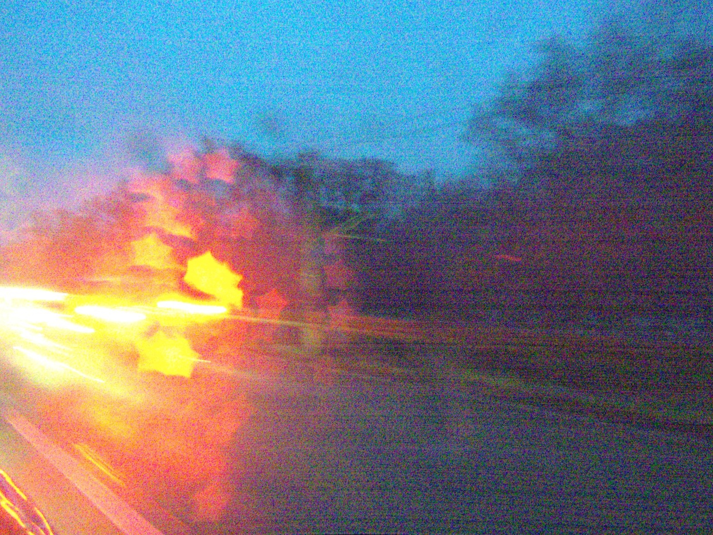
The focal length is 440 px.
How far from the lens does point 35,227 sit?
7922 centimetres

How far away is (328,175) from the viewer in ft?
165

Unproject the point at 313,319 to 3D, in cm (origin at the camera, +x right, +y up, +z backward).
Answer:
(-78, -93, -809)

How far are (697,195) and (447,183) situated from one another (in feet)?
96.5

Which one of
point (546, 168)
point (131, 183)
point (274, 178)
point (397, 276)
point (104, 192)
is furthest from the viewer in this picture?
point (104, 192)

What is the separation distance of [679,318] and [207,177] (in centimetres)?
4308

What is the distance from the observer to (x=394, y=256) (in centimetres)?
3828

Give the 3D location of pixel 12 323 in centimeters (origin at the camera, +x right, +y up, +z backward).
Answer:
(-1070, -169, -1392)

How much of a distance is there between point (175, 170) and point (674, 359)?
55678 mm

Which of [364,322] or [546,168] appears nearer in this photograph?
[364,322]

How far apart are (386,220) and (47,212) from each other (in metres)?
63.8

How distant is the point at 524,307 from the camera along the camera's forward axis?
29.5 metres

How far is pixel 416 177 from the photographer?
178ft

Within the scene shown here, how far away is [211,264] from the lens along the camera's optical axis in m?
49.1

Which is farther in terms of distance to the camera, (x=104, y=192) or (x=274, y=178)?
(x=104, y=192)

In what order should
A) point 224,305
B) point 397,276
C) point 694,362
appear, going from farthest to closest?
point 397,276 > point 224,305 > point 694,362

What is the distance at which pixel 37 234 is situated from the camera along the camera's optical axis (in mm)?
74777

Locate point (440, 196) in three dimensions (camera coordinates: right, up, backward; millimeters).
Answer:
(8695, 7076, -45817)

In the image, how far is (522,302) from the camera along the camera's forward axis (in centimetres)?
2978

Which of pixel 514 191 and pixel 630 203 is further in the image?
pixel 514 191

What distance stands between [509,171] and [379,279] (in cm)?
1361

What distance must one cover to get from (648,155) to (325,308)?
53.2 ft

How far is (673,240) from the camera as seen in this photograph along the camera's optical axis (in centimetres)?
2787
